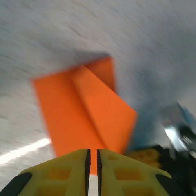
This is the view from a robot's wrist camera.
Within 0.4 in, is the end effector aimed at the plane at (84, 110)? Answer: no
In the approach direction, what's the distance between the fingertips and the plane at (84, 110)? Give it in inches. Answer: 3 in
